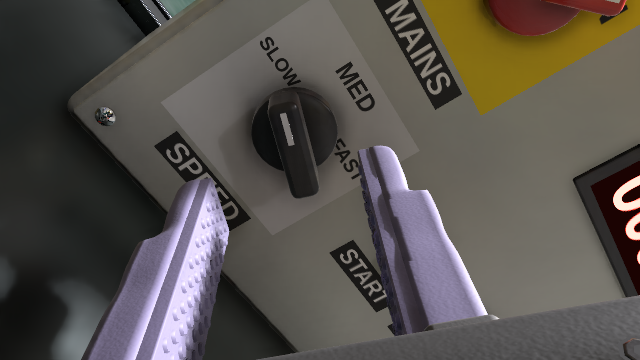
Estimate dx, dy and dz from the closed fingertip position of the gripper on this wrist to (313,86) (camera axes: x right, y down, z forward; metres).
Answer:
(0.006, -0.040, 0.042)

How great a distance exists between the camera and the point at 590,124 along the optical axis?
8.16 inches

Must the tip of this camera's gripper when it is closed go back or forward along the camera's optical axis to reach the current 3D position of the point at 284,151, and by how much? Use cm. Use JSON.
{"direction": "forward", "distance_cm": 2.5}

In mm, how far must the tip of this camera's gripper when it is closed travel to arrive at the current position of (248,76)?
61

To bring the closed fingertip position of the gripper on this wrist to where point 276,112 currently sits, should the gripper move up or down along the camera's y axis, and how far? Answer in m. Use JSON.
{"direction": "up", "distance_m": 0.027}

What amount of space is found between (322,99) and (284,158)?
0.030 meters

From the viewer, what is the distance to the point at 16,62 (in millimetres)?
192

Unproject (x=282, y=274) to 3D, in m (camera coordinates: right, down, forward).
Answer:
(-0.018, 0.045, 0.237)

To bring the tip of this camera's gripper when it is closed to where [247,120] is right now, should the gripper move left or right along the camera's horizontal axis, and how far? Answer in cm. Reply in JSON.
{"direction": "left", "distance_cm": 2.0}

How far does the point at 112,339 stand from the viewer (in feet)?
0.304

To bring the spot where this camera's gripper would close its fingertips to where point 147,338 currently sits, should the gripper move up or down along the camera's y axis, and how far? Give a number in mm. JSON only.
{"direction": "down", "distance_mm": 26}

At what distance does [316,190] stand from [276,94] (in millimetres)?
38

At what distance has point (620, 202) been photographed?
0.223m

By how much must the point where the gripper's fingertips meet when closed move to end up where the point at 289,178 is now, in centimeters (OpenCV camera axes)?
(-0.2, -0.4, 3.1)

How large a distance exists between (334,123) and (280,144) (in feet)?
0.089

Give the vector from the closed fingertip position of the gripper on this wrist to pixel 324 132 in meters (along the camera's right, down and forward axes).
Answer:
(0.011, -0.022, 0.041)

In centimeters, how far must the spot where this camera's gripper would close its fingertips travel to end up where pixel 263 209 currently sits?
6.9

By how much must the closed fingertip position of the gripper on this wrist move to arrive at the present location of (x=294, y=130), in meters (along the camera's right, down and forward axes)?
(0.000, -0.021, 0.022)

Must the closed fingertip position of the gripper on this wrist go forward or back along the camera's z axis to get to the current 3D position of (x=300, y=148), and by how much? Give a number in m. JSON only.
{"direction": "forward", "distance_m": 0.025}

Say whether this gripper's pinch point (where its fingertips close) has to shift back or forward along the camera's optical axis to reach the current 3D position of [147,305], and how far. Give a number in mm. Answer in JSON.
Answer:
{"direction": "back", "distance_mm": 53}
